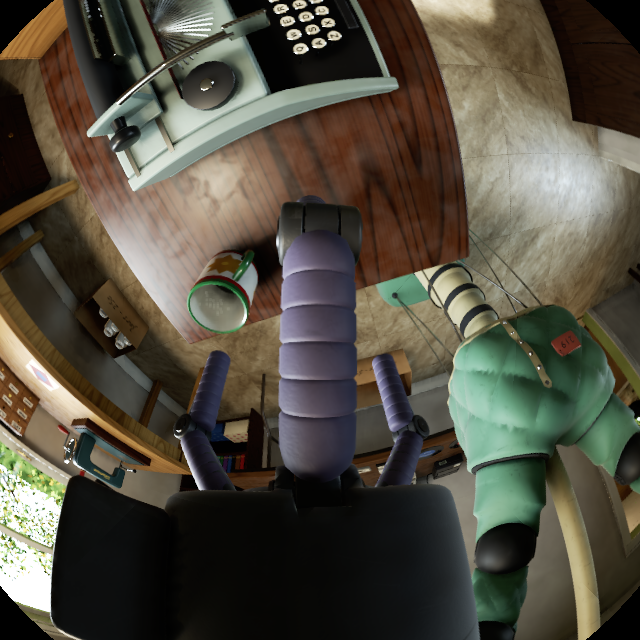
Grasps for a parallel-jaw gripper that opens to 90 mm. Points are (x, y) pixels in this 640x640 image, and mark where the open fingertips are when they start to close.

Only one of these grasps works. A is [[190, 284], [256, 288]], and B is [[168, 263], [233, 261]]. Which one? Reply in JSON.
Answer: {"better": "A", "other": "slips"}

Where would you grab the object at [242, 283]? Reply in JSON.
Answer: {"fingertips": [[196, 273], [254, 308]]}

